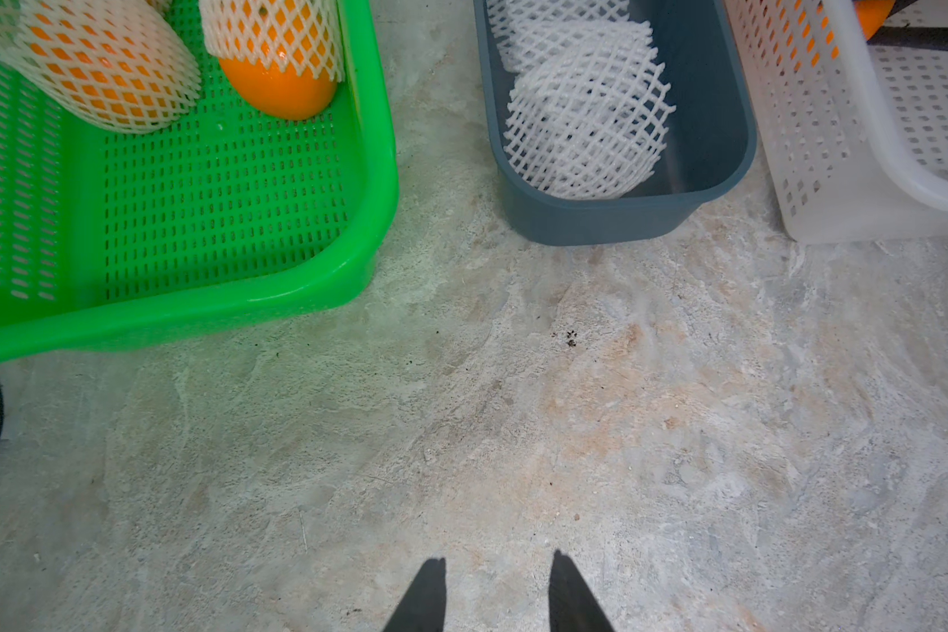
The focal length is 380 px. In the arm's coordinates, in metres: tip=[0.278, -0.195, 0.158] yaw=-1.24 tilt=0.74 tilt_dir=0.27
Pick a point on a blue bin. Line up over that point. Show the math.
Blue bin: pixel (727, 147)
Spot straight below the gripper: (488, 504)
Error right in the picture ≈ 0.151 m
Error up in the picture ≈ 0.206 m
Picture right, in the arm's axes = (cos(yaw), sin(yaw)) = (cos(-1.24), sin(-1.24)) = (0.325, -0.946)
Picture up, in the arm's axes = (-sin(yaw), cos(yaw)) = (0.946, 0.325)
Move = error right × picture right + error up × picture up = 0.151 × (0.325, -0.946) + 0.206 × (0.946, 0.325) = (0.244, -0.076) m
New position = tip + move = (0.278, -0.195) + (0.244, -0.076) = (0.522, -0.271) m
Distance to move = √(0.244² + (-0.076)²) = 0.256 m
Lined up to begin with (within 0.02 m)? 0.256 ≥ 0.02, so no
